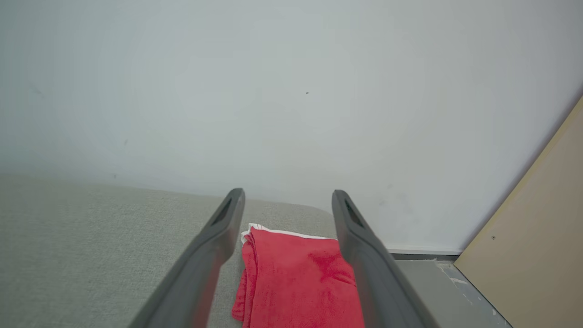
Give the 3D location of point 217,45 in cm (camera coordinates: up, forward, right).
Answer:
(23.1, 43.6, -14.0)

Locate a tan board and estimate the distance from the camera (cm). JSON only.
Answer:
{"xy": [537, 245], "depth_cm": 72.5}

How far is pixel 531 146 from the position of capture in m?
0.73

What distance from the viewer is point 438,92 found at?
57.4cm

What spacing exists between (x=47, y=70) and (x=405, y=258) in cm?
120.2

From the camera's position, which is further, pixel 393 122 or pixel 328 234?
pixel 393 122

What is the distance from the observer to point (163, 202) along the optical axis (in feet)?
1.14

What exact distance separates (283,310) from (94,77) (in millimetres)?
526

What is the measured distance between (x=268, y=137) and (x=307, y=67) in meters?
0.18

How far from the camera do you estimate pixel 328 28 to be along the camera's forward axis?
458 mm

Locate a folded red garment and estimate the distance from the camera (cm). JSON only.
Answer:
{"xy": [300, 278], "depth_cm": 23.7}

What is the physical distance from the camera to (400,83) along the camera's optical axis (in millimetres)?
543

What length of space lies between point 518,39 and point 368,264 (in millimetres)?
818

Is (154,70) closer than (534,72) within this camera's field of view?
Yes

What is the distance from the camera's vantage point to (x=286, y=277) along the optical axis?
0.23m

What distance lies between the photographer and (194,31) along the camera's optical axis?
1.373ft

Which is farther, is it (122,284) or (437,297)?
(437,297)

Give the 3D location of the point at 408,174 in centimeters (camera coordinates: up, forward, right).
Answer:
(-3.4, 68.5, 36.4)

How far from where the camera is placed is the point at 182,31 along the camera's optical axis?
0.42m
